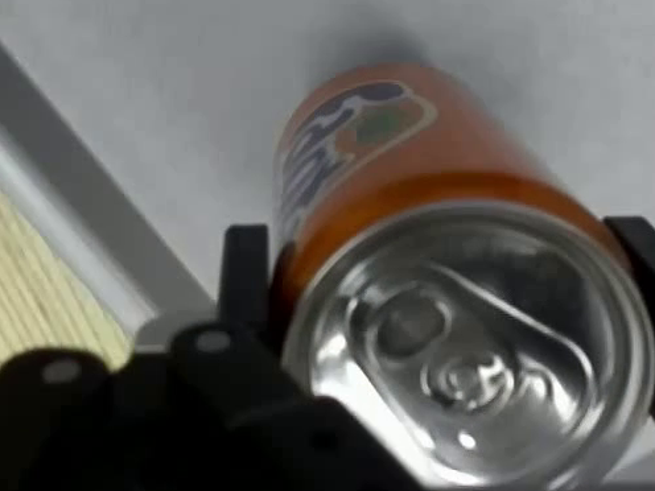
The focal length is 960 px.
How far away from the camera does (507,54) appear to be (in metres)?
0.250

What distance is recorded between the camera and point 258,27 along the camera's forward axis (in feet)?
0.801

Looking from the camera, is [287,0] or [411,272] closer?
[411,272]

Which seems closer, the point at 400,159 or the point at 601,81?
the point at 400,159

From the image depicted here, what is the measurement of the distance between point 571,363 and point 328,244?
3.9cm

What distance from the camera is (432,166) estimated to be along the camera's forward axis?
5.84 inches

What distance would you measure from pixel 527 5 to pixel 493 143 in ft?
0.313

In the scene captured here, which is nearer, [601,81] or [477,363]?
[477,363]

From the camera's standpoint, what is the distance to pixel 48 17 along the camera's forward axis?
0.241 m

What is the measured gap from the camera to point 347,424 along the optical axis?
0.098 m

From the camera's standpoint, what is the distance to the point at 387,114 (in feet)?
0.605

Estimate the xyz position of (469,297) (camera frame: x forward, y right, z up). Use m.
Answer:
(0.142, 0.020, -0.007)

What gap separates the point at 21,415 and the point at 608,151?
0.634 feet

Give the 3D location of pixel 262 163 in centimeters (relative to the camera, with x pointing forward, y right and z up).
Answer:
(25.9, -1.8, 2.2)

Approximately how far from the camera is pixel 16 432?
0.341 feet

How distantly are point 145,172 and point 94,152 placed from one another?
0.59 inches

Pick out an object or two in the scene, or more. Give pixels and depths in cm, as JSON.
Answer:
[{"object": "Fanta can", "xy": [461, 275], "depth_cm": 14.2}]

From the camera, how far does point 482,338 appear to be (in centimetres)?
14.3
